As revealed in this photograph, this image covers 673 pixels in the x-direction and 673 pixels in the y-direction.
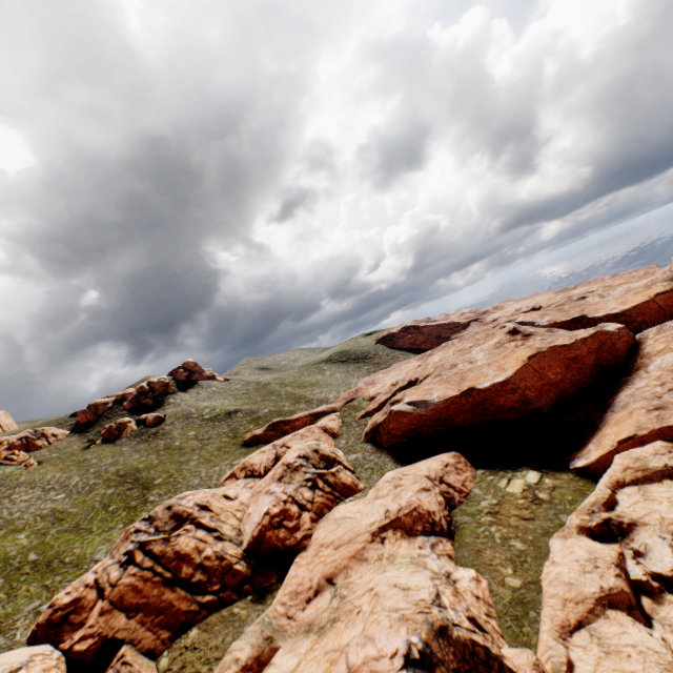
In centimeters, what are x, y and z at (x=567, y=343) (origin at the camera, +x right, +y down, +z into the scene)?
(3187, 94, 4647)

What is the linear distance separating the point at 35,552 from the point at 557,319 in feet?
289

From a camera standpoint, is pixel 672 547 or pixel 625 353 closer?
pixel 672 547

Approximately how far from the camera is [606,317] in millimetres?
59156

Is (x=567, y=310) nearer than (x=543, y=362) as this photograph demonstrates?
No

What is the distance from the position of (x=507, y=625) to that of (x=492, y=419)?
2753cm

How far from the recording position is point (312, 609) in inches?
1046

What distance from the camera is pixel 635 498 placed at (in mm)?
27188

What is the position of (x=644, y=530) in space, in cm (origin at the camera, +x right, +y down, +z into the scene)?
(2299, 1450, 2516)

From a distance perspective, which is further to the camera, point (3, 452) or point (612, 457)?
point (3, 452)

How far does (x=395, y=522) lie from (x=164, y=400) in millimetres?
65796

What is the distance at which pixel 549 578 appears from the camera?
23625 mm

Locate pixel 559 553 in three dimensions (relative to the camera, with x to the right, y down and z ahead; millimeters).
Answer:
(17691, 17192, 26641)

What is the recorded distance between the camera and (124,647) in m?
25.9

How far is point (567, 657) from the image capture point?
19.4 m

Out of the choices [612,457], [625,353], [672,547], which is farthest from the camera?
[625,353]

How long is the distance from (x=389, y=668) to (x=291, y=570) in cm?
1553

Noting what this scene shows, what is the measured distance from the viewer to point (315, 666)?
20969 millimetres

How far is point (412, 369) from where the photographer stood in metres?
68.1

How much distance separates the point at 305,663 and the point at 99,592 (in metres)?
19.6

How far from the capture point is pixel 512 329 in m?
62.4

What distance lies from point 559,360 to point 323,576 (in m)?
39.6

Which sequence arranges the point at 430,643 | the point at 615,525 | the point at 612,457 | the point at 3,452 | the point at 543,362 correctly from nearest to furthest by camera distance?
the point at 430,643 < the point at 615,525 < the point at 612,457 < the point at 543,362 < the point at 3,452
